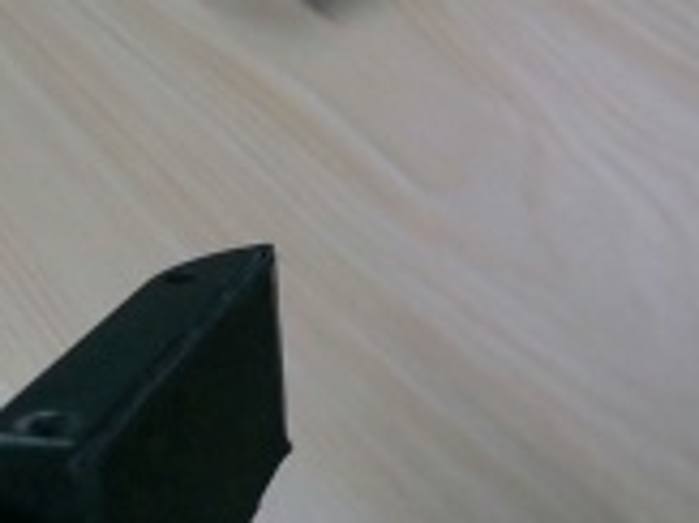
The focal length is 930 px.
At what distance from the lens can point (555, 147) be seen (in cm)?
18.9

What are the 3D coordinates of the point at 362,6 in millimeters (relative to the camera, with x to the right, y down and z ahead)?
(4, -61, 226)

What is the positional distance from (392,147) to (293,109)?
0.027 m

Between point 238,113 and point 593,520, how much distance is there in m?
0.120

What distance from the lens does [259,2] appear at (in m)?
0.235

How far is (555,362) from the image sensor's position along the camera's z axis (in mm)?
164

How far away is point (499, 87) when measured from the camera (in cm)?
20.2

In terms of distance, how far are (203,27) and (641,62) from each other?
10.6 cm

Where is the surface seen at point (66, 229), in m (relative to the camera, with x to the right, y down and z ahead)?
(-0.057, -0.007, 0.210)

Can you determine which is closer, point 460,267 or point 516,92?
point 460,267

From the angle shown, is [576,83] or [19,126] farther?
[19,126]

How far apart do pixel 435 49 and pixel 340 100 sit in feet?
0.081

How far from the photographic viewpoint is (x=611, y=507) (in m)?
0.149

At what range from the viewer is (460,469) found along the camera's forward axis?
15.9cm

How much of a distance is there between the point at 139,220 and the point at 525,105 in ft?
0.278

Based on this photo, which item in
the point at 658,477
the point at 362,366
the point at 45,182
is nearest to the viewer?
the point at 658,477

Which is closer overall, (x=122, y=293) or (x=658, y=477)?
(x=658, y=477)

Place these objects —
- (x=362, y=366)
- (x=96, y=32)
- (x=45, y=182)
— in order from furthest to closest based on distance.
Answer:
(x=96, y=32) → (x=45, y=182) → (x=362, y=366)

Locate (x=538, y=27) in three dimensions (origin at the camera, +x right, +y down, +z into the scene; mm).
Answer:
(43, -54, 209)

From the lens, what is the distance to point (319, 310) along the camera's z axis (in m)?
0.183

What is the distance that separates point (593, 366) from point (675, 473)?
0.94 inches

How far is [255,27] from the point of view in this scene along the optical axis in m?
0.230

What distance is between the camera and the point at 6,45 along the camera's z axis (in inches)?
9.75
